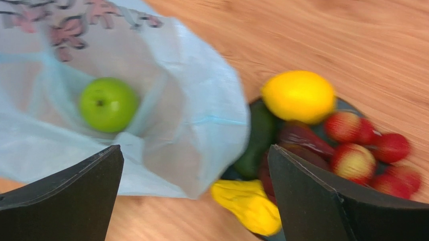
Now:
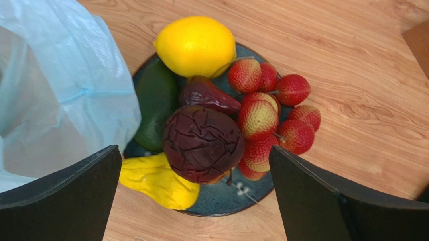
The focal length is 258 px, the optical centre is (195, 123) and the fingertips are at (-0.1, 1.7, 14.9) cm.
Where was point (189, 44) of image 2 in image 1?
[293, 93]
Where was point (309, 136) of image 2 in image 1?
[403, 193]
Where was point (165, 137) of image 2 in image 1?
[261, 165]
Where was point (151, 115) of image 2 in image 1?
[251, 147]
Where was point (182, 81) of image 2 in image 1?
[280, 123]
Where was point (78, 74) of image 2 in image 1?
[210, 105]
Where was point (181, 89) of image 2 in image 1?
[279, 129]
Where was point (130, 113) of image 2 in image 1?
[239, 140]
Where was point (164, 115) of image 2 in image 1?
[262, 148]
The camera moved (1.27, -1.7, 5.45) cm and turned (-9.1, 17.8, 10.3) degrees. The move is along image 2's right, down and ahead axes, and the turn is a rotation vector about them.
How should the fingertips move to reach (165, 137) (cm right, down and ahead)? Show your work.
Match in image 1: (261, 165)
Lens distortion: small
Corrected for the turn = (261, 165) rotated by (9.1, -17.8, -10.3) degrees = (182, 118)
Shift in y = 118 - 137 = -19 px
Pixels from centre = 118 - 123 = -5 px
Depth = (focal length * move down - pixels from centre * move ahead) / shift = (258 * (-1.7) - (-5) * 5.45) / (-19) = (-438.6 - (-27.25)) / (-19) = -411.35 / (-19) = 21.7 cm
Right of the camera = (x - centre x) * depth / focal length = (165 - 195) * 21.7 / 258 = -2.5 cm
Down from the camera = (y - centre y) * depth / focal length = (137 - 123) * 21.7 / 258 = 1.2 cm
From the fingertips = (right, down, depth) - fingertips = (-2.5, 1.2, 21.7) - (-0.1, 1.7, 14.9) = (-2.4, -0.5, 6.8) cm
Between the fingers? no
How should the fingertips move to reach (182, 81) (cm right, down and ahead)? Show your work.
Match in image 1: (280, 123)
Lens distortion: small, but the shift is too small to rely on once the turn is undone
Estimated depth: about 28.2 cm
Right of the camera = (x - centre x) * depth / focal length = (182 - 195) * 28.2 / 258 = -1.4 cm
Down from the camera = (y - centre y) * depth / focal length = (81 - 123) * 28.2 / 258 = -4.6 cm
From the fingertips = (right, down, depth) - fingertips = (-1.4, -4.6, 28.2) - (-0.1, 1.7, 14.9) = (-1.3, -6.3, 13.3) cm
Between the fingers? no
